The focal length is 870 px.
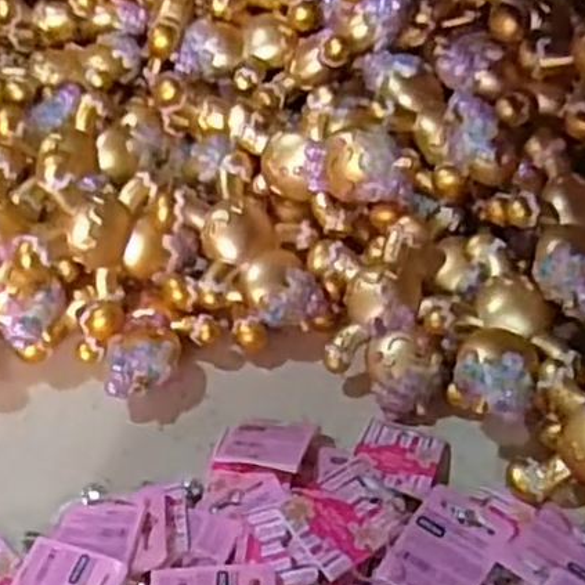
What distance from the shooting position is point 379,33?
600mm

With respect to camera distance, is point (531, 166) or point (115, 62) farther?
point (115, 62)

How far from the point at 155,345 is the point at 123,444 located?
63 mm

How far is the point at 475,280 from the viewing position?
54.0cm

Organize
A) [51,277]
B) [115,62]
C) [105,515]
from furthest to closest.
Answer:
[115,62], [51,277], [105,515]

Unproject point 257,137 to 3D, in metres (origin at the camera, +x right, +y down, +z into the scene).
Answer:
(-0.022, -0.096, 0.565)

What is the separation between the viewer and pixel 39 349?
0.551 metres

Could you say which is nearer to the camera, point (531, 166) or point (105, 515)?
point (105, 515)

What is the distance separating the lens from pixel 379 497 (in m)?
0.440

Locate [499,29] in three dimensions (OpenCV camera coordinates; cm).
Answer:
(12.5, -15.6, 54.9)

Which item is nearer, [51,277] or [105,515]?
[105,515]

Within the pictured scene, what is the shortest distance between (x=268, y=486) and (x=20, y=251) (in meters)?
0.204

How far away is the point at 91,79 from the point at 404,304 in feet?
1.034

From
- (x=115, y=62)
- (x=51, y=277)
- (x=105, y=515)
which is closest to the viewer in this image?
(x=105, y=515)

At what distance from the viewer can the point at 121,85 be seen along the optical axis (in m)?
0.716

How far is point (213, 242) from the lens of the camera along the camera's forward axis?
1.800ft

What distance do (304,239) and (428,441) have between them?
0.516 ft

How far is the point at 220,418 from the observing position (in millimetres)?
526

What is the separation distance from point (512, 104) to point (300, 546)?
0.959 ft

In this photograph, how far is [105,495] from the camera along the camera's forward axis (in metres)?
0.452

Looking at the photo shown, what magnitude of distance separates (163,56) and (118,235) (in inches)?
7.48

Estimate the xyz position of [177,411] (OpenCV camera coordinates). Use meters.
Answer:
(-0.071, 0.074, 0.530)

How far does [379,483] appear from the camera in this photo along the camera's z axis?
0.449m
